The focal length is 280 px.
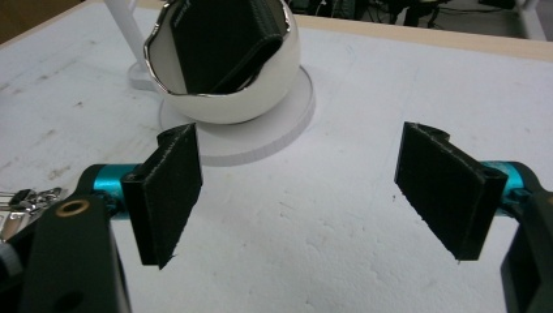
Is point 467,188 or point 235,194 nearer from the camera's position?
point 467,188

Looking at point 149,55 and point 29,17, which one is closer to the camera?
point 149,55

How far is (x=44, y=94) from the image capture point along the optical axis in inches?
15.06

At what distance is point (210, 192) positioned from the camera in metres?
0.243

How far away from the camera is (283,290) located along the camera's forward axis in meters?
0.186

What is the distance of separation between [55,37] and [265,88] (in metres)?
0.503

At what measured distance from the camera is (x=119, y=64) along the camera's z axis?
0.406 m

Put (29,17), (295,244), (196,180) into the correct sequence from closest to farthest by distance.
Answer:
(196,180) → (295,244) → (29,17)

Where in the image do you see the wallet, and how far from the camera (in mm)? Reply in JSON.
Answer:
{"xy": [219, 42], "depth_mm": 212}

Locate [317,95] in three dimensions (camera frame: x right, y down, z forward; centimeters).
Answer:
(4.6, -6.6, 30.7)

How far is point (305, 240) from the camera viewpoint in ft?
0.677

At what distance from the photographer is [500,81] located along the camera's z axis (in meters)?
0.286

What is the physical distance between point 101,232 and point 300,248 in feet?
0.527

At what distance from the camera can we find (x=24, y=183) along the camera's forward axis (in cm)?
27.8

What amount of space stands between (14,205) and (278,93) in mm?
246

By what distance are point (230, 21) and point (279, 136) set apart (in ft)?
0.336

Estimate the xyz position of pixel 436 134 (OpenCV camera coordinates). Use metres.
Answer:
(0.054, -0.007, 0.095)

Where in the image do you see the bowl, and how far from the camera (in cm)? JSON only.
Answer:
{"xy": [258, 91], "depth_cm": 22.4}

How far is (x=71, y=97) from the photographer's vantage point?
368mm
